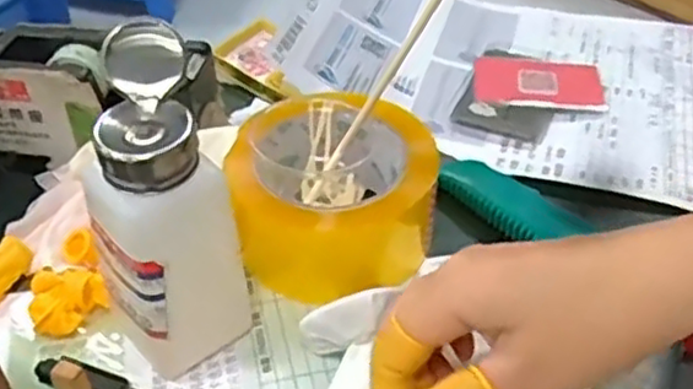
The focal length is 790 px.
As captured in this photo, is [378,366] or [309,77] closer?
[378,366]

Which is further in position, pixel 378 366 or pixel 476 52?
pixel 476 52

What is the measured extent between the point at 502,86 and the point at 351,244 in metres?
0.19

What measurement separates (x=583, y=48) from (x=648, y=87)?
0.199 feet

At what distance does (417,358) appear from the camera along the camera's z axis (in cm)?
29.6

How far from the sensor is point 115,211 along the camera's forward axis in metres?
0.32

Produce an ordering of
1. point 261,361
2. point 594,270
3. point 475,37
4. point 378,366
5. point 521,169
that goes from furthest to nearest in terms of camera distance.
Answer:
point 475,37 → point 521,169 → point 261,361 → point 378,366 → point 594,270

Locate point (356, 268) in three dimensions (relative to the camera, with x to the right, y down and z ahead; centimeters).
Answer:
(0.5, 3.8, 41.5)

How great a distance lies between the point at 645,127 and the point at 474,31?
152mm

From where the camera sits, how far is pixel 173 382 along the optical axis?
14.76 inches

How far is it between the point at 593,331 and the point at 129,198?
0.602 ft

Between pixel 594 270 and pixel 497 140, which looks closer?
pixel 594 270

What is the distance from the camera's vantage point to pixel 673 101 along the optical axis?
52.7 cm

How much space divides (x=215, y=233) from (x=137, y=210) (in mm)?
42

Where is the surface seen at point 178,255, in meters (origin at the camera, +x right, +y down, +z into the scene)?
(-0.071, 0.026, 0.339)

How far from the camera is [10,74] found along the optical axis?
43.9 centimetres

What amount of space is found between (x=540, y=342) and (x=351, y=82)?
28.6 cm

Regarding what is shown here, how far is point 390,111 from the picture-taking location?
43.3 cm

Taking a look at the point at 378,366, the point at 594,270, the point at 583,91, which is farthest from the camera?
the point at 583,91

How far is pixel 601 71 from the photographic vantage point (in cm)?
55.5

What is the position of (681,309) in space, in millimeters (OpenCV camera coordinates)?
(112, 39, 265)

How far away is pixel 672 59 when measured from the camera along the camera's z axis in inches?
22.19

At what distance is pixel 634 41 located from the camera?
582 millimetres
